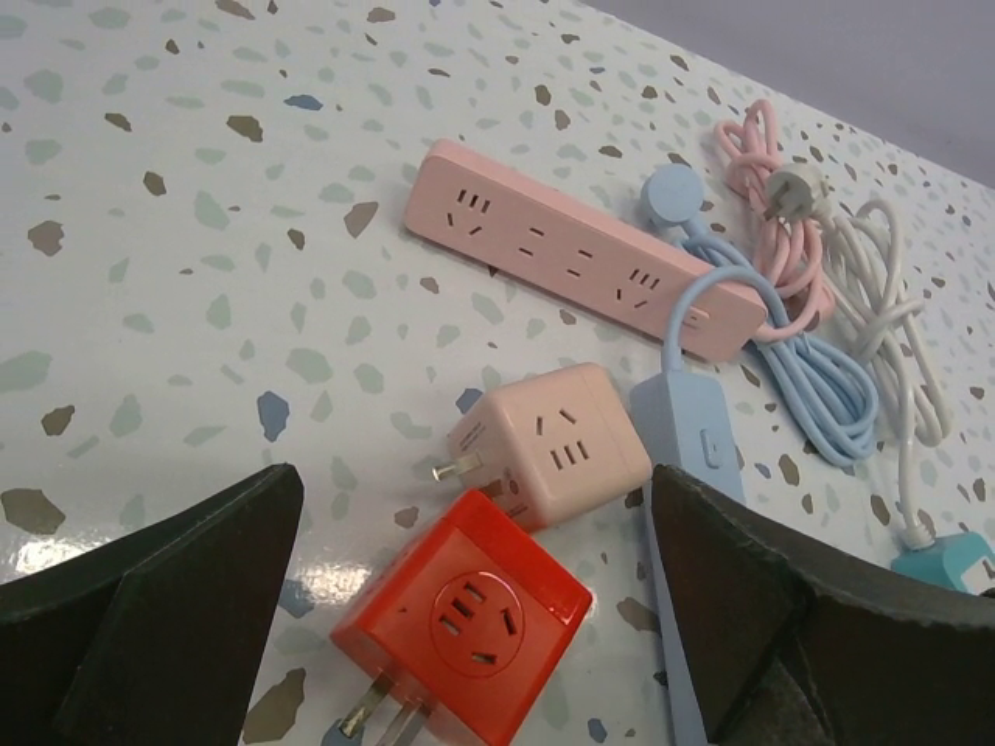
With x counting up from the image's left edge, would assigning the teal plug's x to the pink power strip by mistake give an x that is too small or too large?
too large
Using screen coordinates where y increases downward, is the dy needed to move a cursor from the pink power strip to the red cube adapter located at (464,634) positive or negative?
positive
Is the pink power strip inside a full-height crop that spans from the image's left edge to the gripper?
no
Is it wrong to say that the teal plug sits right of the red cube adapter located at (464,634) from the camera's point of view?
no
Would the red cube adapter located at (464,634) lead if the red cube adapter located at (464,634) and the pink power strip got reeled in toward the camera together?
yes
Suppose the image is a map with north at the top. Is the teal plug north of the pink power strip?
no
